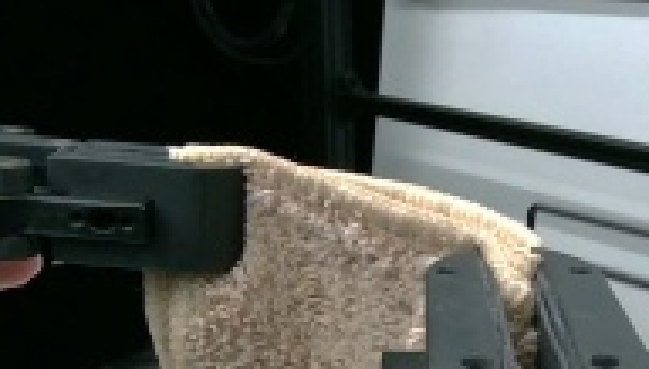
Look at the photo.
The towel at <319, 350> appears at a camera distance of 159 millimetres.
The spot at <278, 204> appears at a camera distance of 164 millimetres.
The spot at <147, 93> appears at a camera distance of 1544 millimetres.
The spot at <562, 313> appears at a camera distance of 86 millimetres.
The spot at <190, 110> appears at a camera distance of 1612 millimetres.
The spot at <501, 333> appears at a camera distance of 83 millimetres.
